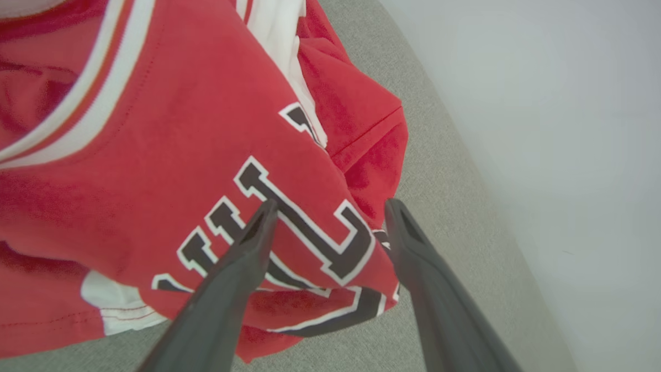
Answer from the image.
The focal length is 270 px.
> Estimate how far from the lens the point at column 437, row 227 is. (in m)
approx. 0.294m
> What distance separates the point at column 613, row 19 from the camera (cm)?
approx. 28.0cm
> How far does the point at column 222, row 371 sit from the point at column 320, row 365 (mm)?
approx. 167mm
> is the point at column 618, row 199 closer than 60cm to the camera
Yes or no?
yes
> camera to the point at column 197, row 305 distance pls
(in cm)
approx. 6.2cm
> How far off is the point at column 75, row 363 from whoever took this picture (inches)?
approx. 5.3in
